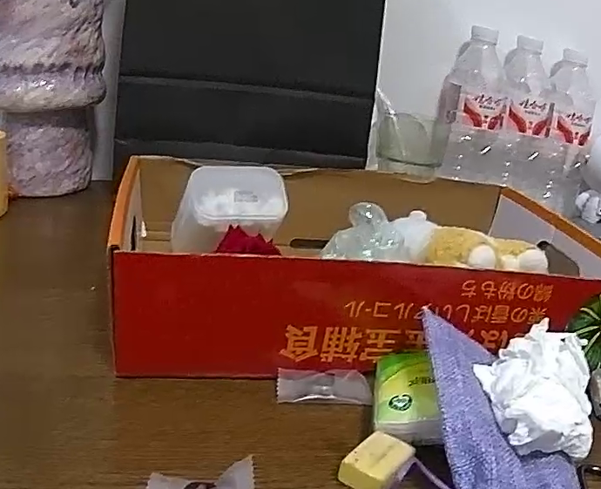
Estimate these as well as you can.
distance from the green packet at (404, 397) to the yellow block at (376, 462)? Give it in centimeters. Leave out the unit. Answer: 4.3
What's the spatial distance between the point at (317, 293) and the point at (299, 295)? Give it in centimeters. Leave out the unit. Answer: 0.9
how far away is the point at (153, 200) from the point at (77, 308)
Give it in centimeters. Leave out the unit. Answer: 14.4
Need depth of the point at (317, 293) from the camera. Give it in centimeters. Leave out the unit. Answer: 32.8
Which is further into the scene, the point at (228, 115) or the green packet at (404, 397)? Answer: point at (228, 115)
